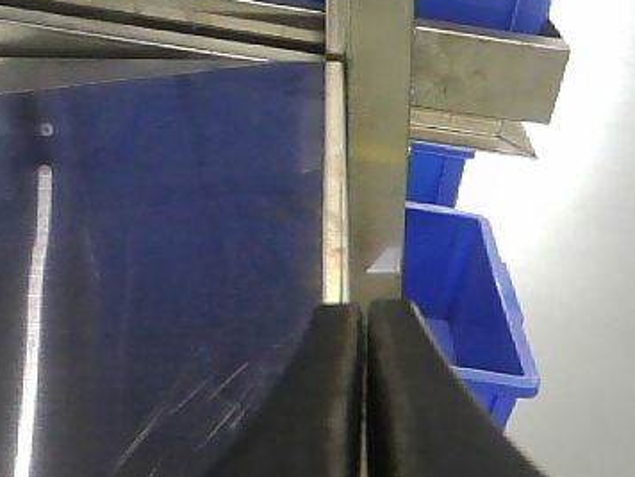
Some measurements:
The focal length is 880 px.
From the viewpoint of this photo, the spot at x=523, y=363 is 104 cm away.
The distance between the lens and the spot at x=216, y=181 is 48 cm.
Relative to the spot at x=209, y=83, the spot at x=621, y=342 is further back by 98 cm.
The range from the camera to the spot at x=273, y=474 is 8 cm.
